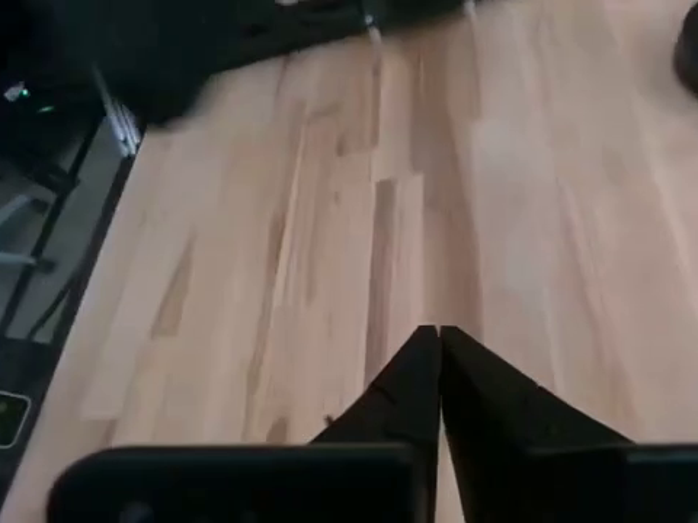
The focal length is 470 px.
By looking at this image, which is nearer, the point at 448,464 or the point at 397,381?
the point at 397,381

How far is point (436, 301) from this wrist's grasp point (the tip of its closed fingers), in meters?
0.250

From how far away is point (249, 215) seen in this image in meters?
0.481

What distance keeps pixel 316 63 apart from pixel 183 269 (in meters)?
0.288

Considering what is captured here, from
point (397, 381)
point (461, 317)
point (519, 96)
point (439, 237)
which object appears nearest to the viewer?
point (397, 381)

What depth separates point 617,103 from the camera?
0.372 metres

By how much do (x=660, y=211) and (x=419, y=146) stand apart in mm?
212

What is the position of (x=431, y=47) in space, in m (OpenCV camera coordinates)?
(0.090, -0.232, 0.501)

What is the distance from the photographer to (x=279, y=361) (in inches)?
15.06

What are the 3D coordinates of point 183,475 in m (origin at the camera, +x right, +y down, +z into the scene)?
(-0.012, 0.016, 0.036)

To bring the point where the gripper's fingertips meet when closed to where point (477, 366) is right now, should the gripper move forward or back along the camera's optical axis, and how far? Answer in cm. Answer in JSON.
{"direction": "back", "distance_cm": 2.8}

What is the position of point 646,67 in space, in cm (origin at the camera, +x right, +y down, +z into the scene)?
(25.7, -16.8, 37.8)

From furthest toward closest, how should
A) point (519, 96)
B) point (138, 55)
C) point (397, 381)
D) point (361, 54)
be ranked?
1. point (138, 55)
2. point (361, 54)
3. point (519, 96)
4. point (397, 381)

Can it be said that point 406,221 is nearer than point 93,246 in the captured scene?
Yes

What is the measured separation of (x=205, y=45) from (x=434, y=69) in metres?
0.321

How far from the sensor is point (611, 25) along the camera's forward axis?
1.365ft

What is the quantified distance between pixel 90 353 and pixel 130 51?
37.8 centimetres

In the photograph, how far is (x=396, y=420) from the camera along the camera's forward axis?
0.062 meters

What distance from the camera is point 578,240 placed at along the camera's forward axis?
1.084 feet

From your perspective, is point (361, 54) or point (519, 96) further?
point (361, 54)

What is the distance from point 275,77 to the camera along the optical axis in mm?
585

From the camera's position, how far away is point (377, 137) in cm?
46.5

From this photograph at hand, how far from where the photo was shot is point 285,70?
584mm

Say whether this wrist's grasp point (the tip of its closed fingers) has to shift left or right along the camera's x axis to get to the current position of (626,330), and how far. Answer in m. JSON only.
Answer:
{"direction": "right", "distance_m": 0.158}

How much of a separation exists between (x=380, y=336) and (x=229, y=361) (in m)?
0.133

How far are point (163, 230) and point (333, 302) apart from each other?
0.770 feet

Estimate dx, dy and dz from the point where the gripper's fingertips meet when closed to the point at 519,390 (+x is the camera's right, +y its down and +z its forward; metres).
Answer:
(0.004, 0.001, -0.037)
